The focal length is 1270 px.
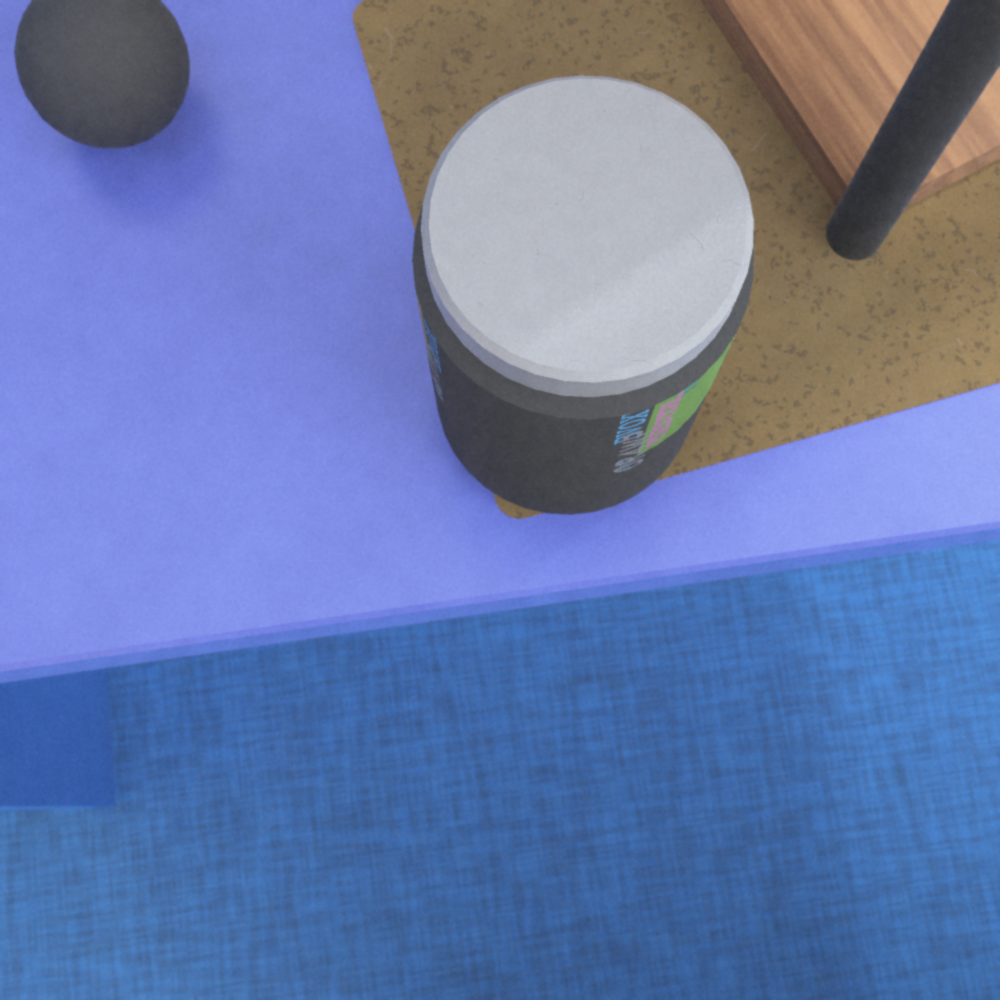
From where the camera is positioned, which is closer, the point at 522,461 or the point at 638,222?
the point at 638,222

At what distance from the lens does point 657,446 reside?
362mm

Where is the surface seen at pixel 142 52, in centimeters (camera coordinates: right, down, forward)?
(-11.5, -14.4, 41.1)

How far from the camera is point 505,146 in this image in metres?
0.308

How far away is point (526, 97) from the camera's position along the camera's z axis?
12.25 inches

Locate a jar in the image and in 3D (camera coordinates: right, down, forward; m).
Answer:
(579, 287), at (0.019, -0.050, 0.300)

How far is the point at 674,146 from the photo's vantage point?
0.308 m

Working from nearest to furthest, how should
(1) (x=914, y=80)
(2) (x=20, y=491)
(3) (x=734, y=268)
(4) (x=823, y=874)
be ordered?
(3) (x=734, y=268)
(1) (x=914, y=80)
(2) (x=20, y=491)
(4) (x=823, y=874)

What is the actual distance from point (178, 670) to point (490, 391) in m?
1.085

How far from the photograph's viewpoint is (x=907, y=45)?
17.50 inches

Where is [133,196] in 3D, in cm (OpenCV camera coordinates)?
(-13.0, -10.8, 45.1)

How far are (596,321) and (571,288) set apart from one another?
0.010 metres

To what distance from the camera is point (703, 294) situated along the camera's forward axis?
29.9 centimetres

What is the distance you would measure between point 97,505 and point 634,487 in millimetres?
178

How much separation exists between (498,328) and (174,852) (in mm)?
1112

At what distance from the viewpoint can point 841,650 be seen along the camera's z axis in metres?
1.326

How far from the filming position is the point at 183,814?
1.293 m

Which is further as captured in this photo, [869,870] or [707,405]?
[869,870]
